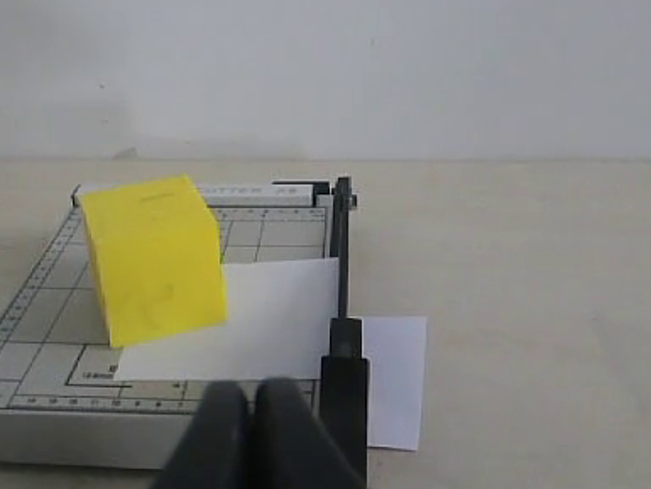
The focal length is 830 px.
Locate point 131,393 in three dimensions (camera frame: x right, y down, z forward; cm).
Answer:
(-9.1, 7.0, 38.6)

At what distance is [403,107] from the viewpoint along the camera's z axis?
0.669 meters

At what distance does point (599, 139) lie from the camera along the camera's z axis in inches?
26.72

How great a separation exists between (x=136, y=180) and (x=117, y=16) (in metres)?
0.130

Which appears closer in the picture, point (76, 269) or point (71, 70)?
point (76, 269)

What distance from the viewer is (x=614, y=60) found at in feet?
2.113

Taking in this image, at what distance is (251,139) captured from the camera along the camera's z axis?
2.259ft

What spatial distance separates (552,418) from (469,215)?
215 millimetres

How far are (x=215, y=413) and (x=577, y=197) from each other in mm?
571

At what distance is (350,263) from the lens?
55.6 centimetres

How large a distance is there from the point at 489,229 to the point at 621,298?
0.107 meters

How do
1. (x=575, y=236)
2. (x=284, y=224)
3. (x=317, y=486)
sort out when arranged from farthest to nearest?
1. (x=575, y=236)
2. (x=284, y=224)
3. (x=317, y=486)

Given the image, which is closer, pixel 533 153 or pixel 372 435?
pixel 372 435

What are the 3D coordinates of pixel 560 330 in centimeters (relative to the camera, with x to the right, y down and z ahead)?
(13.3, 4.9, 49.1)

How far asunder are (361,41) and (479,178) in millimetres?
142

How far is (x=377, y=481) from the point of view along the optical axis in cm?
39.0

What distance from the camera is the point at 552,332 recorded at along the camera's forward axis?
48.9 centimetres

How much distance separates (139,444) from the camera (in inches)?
14.87

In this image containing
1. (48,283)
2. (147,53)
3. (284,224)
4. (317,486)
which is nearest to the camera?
(317,486)

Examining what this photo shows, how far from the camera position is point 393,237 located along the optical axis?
0.585 m

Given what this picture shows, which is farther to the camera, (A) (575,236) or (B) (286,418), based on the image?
(A) (575,236)

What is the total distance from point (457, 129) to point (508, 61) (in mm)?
65

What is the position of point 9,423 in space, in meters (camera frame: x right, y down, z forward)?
(-0.145, 0.082, 0.376)
